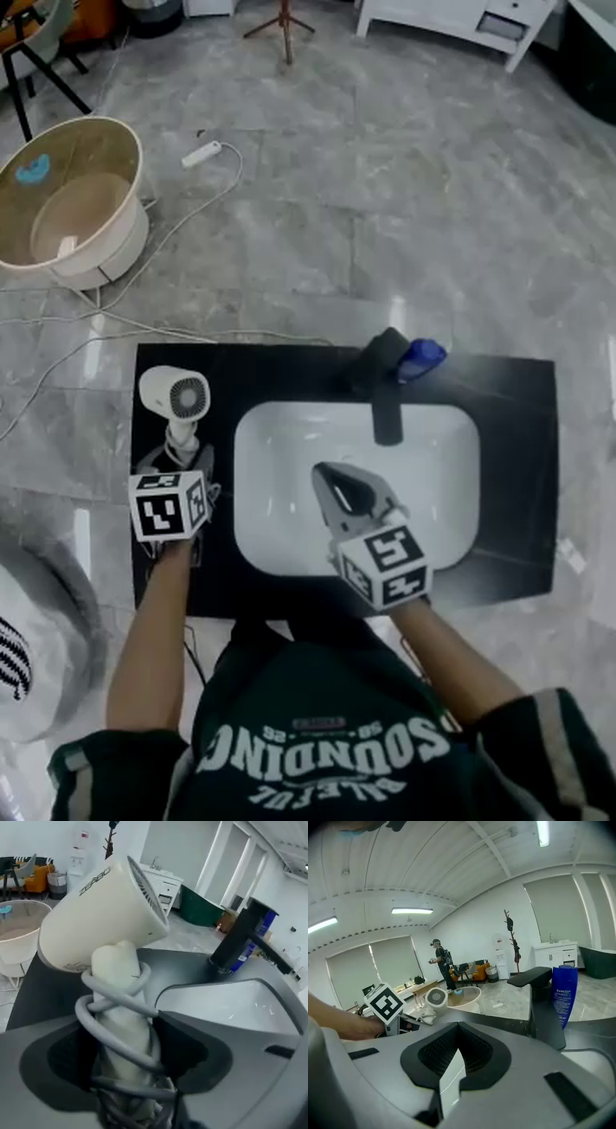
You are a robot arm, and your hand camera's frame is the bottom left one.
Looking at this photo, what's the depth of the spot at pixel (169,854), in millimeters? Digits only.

2002

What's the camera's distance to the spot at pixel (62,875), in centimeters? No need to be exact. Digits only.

137

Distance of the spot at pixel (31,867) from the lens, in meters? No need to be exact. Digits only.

0.81

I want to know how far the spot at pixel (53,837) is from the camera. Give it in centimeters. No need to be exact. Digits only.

105

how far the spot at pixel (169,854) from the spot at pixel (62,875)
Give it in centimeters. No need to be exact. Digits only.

201

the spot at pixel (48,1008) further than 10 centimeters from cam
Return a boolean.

True

